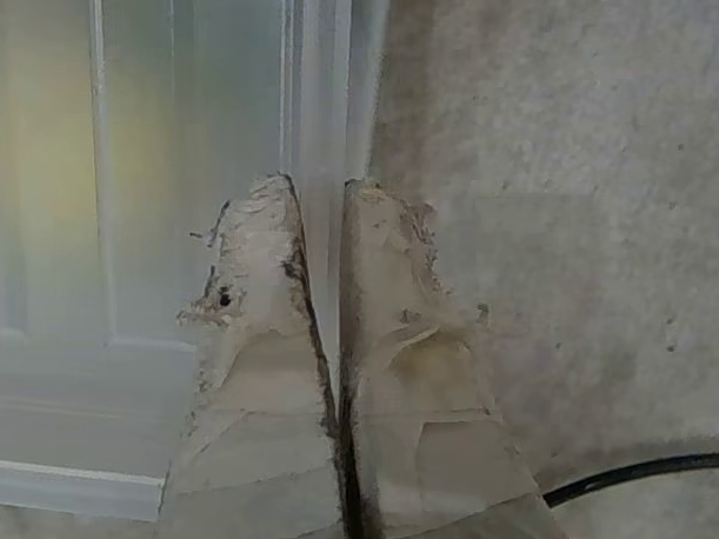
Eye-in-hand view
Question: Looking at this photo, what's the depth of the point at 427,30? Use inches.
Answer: 9.2 in

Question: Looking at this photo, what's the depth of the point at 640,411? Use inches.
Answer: 12.0 in

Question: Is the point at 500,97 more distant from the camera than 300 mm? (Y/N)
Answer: N

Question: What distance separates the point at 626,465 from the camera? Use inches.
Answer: 12.4 in

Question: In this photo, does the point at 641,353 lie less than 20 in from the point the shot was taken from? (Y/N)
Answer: Y

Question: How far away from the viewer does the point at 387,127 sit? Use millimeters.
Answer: 247 mm

